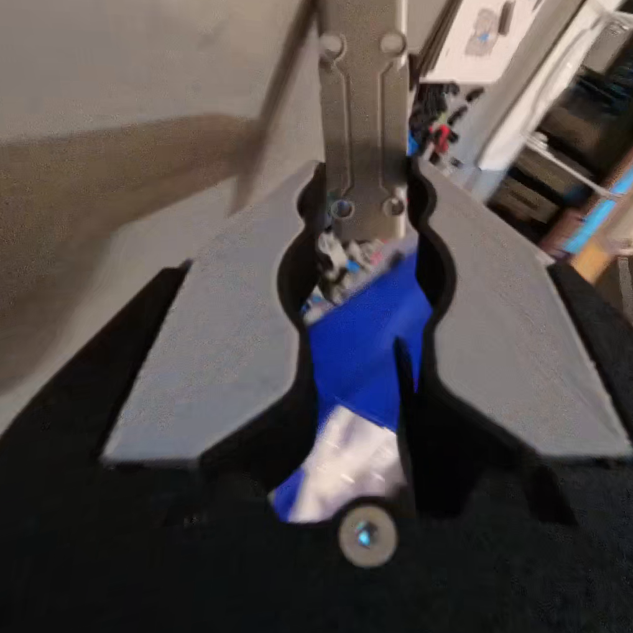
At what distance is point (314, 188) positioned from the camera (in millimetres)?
116

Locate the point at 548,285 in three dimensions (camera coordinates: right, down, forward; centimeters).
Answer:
(4.1, -0.6, 8.5)

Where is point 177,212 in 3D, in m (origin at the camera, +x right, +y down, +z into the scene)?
(-0.037, -0.030, 0.138)

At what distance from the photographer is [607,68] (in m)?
2.929

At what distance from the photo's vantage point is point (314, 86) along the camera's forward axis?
144 millimetres

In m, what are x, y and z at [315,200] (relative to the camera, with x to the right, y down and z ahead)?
(0.000, -0.029, 0.116)

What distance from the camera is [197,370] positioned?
79 millimetres

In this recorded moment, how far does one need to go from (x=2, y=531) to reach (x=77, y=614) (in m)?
0.017

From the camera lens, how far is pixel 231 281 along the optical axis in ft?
0.305

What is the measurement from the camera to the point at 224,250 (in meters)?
0.100

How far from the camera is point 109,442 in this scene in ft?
0.238

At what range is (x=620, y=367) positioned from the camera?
0.237 ft

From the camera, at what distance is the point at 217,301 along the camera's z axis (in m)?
0.089
